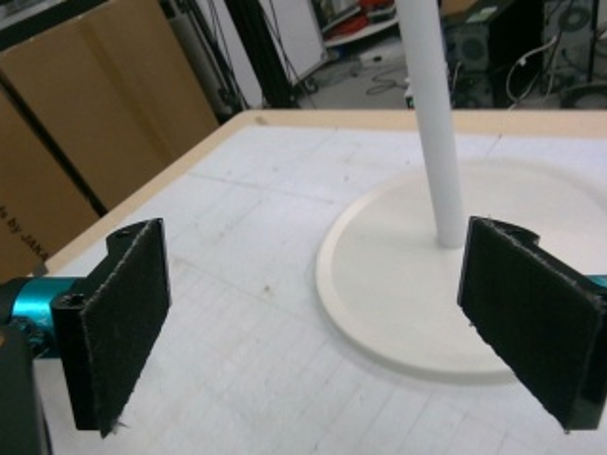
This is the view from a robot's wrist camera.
**Which has the lower depth value, the spot at 442,264 or the spot at 103,23?**
The spot at 442,264.

**Roughly how far is the spot at 533,50 from the spot at 526,203 in the actual scene? (Unit: meters)**
Roughly 1.53 metres.

**How long would a straight line from the spot at 103,23 to the spot at 270,275 be? (Unit: meters)**
Roughly 1.80 metres.

